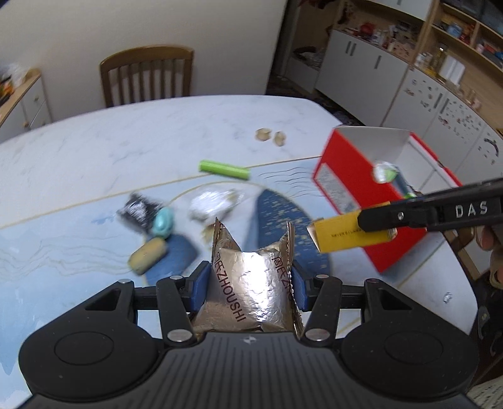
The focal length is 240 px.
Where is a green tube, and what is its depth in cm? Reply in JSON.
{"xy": [210, 166], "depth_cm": 36.7}
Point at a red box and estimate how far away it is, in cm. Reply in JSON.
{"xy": [343, 173], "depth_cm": 33.6}
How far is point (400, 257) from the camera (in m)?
0.26
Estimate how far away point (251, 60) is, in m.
1.17
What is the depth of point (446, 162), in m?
1.36
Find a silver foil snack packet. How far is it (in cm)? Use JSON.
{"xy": [250, 293], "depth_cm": 12.0}
